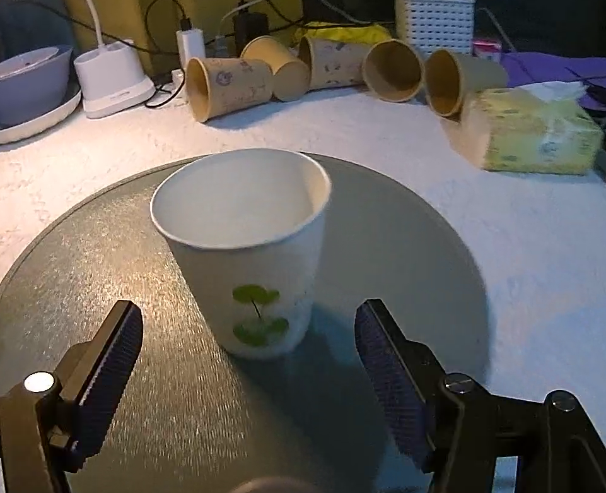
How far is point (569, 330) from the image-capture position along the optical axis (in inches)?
7.25

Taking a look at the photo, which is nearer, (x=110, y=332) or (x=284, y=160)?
(x=110, y=332)

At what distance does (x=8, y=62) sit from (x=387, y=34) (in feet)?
1.809

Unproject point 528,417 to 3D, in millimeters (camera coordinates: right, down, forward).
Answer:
(55, 42, 75)

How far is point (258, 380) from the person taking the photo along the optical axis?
0.177 metres

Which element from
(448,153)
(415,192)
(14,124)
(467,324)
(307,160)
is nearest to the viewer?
(307,160)

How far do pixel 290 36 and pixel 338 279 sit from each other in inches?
16.60

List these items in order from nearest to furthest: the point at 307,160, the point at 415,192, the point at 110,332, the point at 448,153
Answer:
the point at 110,332
the point at 307,160
the point at 415,192
the point at 448,153

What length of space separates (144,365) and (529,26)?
933 millimetres

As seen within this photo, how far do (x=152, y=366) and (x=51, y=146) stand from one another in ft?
1.117

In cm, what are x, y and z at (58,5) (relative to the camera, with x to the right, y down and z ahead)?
(-33.6, -33.5, 38.6)

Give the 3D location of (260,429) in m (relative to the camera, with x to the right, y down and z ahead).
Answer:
(-0.016, 0.081, 0.158)

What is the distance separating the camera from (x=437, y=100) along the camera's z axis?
1.301 ft

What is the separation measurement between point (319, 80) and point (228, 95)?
117mm

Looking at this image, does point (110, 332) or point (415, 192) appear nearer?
point (110, 332)

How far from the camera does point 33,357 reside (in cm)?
17.6

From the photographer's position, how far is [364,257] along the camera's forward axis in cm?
23.6

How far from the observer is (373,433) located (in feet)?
0.510

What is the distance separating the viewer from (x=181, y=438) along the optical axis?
0.153m

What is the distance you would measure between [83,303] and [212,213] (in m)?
0.112

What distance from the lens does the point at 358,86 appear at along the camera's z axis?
0.462m

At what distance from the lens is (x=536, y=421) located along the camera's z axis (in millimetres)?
73
